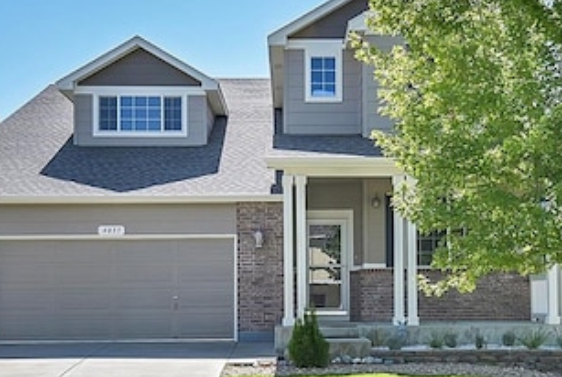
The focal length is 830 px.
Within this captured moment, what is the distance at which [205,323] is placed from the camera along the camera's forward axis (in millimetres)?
17393

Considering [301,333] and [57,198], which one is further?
[57,198]

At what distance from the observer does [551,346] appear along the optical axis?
13731 mm

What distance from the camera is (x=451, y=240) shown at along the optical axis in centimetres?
949

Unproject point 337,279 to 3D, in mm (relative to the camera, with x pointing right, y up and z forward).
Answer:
(1242, -1985, 17980)

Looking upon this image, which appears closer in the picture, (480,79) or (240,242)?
(480,79)

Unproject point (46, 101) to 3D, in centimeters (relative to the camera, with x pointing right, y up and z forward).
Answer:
(-610, 223, 2202)

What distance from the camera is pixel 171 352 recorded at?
1504cm

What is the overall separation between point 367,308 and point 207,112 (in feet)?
21.6

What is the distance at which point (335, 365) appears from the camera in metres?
12.8

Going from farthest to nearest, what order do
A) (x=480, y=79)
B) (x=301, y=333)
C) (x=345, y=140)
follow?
(x=345, y=140) → (x=301, y=333) → (x=480, y=79)

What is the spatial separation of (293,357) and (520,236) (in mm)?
4500

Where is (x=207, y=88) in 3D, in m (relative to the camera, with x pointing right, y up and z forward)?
(-1.68, 2.28, 19.43)

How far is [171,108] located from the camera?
1965 centimetres

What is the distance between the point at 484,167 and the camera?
29.7 feet

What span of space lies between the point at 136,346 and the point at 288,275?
375 centimetres

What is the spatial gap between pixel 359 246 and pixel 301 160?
3811 mm

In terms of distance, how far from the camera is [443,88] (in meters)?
8.69

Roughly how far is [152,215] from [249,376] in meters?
6.52

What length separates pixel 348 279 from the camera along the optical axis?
17572 millimetres

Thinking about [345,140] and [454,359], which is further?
[345,140]

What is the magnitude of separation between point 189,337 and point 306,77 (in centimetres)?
599

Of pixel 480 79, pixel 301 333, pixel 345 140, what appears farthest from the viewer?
pixel 345 140
